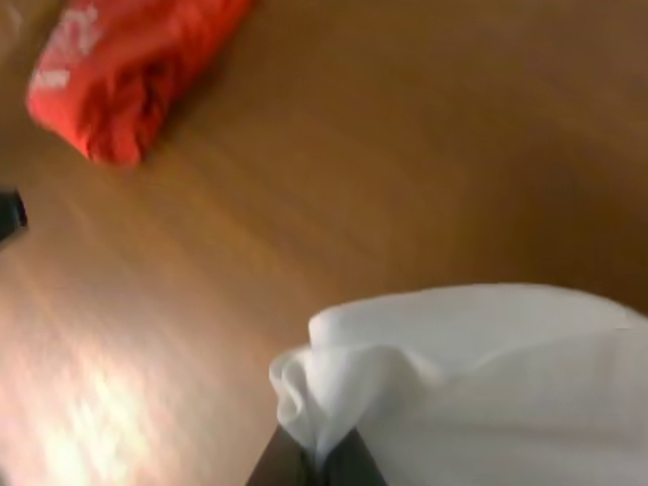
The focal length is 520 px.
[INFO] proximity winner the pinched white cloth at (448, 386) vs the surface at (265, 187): pinched white cloth at (448, 386)
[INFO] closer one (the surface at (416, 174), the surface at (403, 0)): surface at (416, 174)
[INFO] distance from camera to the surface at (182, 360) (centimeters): 37.5
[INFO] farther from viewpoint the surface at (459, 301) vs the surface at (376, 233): surface at (376, 233)
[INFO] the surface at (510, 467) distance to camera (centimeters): 25.7
